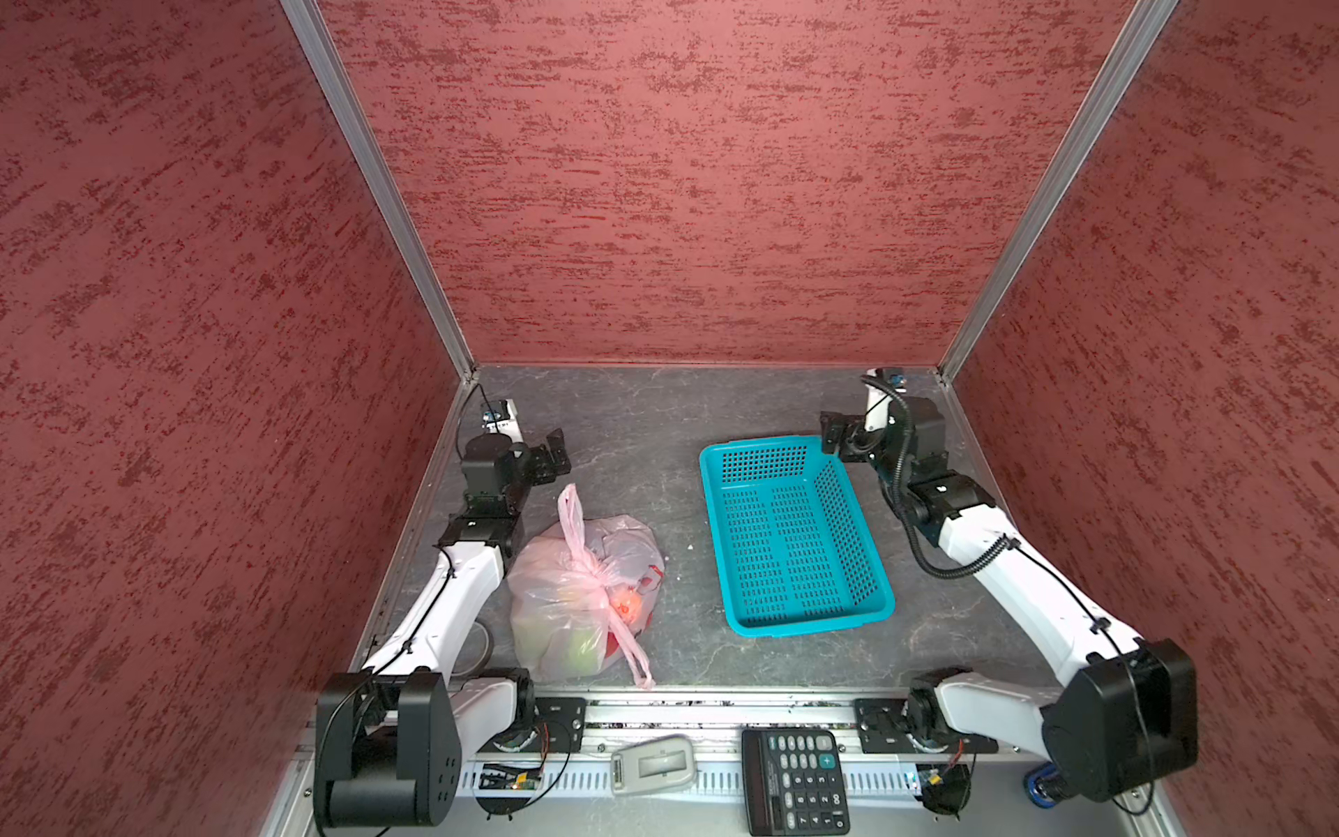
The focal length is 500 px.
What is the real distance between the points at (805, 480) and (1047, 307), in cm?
56.1
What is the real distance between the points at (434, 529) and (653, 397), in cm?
53.2
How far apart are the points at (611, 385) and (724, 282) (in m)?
0.36
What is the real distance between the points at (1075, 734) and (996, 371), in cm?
82.9
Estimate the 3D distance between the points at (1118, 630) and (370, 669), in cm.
64.1
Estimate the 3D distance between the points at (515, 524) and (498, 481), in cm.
5.9
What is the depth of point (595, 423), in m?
1.14
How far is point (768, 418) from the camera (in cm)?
114.8
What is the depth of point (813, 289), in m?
1.10
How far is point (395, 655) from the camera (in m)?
0.44
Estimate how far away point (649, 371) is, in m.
1.25
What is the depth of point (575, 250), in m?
1.02
